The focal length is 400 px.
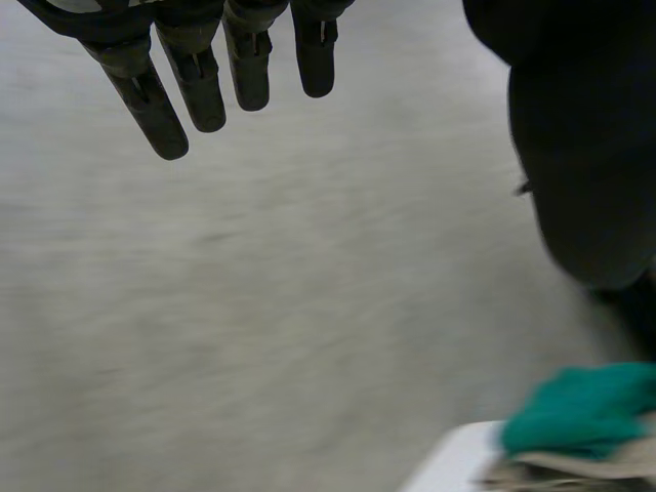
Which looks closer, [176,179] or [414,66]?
[176,179]

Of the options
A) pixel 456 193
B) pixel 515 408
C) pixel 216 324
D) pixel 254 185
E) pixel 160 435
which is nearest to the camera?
pixel 160 435

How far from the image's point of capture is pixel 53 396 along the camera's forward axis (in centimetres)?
49.9

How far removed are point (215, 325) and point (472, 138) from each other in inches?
48.37

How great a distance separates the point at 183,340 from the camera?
0.619 m

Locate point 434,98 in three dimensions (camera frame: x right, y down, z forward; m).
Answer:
(0.378, -0.543, 1.445)

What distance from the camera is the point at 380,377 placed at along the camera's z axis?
2.681ft

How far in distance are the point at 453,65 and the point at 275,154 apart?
3.797 feet

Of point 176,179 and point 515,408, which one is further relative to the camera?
point 515,408

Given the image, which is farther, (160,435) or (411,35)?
(411,35)

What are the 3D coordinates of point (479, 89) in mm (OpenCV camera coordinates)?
(649, -692, 1731)

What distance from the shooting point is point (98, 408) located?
522 mm

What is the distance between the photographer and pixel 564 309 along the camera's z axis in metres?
1.420

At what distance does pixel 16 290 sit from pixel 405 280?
74.7 centimetres

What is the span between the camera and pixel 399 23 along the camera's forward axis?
1.522 meters

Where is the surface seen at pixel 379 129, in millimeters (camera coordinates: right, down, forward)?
(146, -346, 1162)

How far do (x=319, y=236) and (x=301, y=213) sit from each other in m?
0.061

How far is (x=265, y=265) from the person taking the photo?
2.487ft

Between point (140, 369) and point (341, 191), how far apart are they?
58.5 cm

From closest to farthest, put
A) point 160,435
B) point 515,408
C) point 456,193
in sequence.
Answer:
point 160,435 → point 515,408 → point 456,193

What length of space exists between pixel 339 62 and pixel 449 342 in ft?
2.780

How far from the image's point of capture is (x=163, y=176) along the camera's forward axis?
0.703 m

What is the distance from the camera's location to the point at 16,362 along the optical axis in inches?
19.31
